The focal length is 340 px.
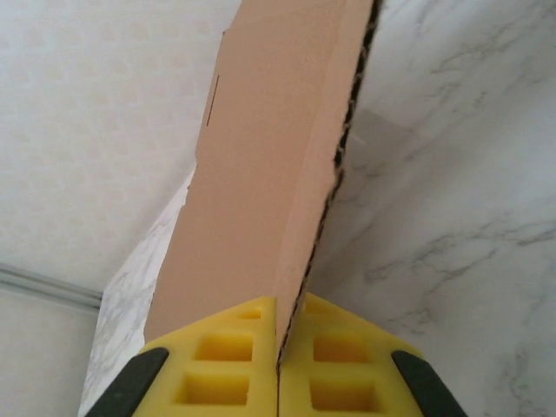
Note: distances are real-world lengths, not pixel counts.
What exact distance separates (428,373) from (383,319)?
0.171 metres

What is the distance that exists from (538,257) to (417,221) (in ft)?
0.238

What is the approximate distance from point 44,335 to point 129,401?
79.3 cm

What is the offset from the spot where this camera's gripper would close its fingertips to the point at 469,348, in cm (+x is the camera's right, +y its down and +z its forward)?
(9.8, 4.3, 7.8)

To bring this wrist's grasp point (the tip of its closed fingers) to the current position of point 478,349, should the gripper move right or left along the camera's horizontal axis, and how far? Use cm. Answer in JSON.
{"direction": "right", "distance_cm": 10.1}

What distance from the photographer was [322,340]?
7.0 centimetres

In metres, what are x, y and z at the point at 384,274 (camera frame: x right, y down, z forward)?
(0.073, 0.046, 0.231)

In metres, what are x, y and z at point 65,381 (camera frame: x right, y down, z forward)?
(-0.395, 0.327, 0.629)

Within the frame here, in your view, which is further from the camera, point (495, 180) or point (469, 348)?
point (495, 180)

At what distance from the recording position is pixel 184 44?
1.786 ft

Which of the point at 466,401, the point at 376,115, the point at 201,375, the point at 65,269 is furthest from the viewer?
the point at 65,269

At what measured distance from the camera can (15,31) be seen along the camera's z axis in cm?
48.0

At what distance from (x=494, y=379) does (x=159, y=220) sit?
0.610 m

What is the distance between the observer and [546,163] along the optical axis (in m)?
0.184

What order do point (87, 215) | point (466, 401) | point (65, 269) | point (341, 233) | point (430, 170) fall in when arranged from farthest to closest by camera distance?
point (65, 269)
point (87, 215)
point (341, 233)
point (430, 170)
point (466, 401)

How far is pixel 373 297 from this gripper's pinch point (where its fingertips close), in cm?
15.2

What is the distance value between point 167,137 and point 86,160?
0.150 m

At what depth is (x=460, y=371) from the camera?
17.2cm

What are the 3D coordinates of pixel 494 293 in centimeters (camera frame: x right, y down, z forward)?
(11.4, 4.5, 17.6)

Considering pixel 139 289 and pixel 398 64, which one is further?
pixel 139 289

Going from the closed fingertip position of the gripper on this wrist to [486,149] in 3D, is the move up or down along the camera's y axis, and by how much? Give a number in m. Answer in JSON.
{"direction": "up", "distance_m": 0.066}

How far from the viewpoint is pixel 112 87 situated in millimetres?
554

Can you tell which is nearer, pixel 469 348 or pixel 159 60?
pixel 469 348

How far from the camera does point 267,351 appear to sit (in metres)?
0.063

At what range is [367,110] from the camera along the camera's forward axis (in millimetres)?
323

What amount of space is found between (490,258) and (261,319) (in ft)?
0.533

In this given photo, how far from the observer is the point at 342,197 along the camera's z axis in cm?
29.7
